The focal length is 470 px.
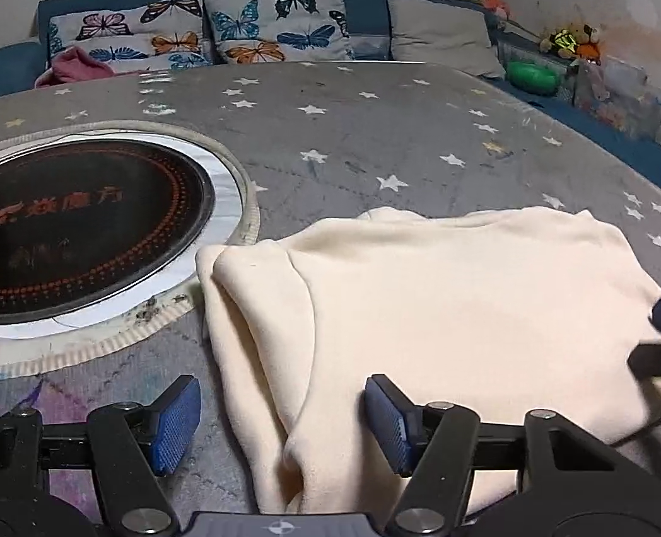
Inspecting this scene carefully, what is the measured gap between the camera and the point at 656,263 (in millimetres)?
308

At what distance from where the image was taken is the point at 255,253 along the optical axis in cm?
21.6

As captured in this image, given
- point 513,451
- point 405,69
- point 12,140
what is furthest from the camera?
point 405,69

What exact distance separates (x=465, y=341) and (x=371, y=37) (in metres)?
2.110

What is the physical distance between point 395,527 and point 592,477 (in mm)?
36

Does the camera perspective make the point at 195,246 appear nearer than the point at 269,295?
No

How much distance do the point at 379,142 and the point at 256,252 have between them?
0.761 ft

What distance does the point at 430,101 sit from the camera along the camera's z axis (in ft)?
1.757

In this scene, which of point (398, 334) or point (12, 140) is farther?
point (12, 140)

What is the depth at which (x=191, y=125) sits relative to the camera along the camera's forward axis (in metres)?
0.401

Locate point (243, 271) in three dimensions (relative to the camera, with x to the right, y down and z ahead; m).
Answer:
(-0.038, 0.001, 0.203)

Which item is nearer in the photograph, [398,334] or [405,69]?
[398,334]

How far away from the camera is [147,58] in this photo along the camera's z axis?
1.443 m

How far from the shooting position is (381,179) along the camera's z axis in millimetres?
347

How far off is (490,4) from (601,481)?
2790mm

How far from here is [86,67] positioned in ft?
4.154

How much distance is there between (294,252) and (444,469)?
15.8 centimetres

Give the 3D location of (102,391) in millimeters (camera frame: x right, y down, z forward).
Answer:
(-93, 51, 172)

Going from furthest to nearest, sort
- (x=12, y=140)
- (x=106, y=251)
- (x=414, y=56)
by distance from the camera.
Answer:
(x=414, y=56)
(x=12, y=140)
(x=106, y=251)

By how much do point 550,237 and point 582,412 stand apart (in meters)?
0.134

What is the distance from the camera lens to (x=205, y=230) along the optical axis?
275 mm

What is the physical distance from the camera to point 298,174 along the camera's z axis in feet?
1.114

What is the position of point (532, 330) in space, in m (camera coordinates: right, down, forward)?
(0.092, 0.027, 0.197)
